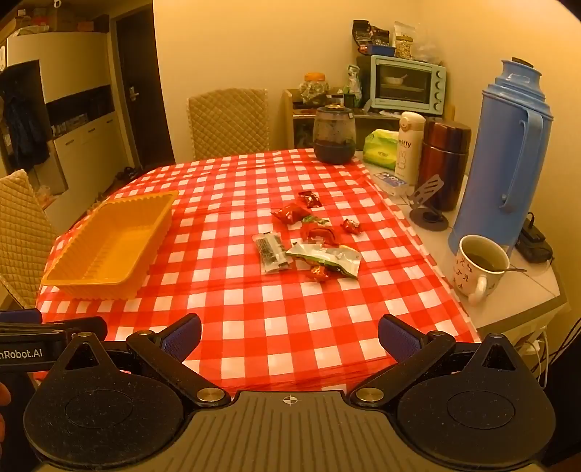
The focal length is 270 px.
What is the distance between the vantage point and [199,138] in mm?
1313

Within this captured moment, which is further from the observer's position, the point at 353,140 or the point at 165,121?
the point at 165,121

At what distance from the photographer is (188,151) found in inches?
62.22

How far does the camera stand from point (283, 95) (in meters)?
1.380

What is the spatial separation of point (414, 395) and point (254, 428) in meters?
0.038

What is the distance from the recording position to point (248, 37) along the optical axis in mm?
1189

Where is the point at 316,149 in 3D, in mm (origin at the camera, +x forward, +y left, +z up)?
(754, -78, 295)

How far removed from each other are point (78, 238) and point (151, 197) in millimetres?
183

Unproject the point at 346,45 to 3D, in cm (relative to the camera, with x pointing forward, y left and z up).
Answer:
(123.9, -33.7, 121.1)

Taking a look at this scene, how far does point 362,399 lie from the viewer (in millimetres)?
56

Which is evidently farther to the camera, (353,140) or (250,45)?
(250,45)

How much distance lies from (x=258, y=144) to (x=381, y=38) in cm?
100.4

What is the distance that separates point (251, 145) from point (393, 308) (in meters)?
1.263

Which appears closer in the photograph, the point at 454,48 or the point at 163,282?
the point at 163,282

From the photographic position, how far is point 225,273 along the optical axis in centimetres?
42.1

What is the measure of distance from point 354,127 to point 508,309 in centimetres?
60.8

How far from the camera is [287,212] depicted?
0.503 m

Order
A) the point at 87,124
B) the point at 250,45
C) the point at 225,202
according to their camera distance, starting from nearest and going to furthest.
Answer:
the point at 225,202 < the point at 250,45 < the point at 87,124

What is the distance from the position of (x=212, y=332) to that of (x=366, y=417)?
0.314m

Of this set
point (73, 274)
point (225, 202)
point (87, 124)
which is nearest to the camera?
point (73, 274)

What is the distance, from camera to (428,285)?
371 mm

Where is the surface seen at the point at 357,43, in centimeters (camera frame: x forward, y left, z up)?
(119.1, -39.3, 118.9)

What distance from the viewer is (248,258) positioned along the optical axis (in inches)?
17.61
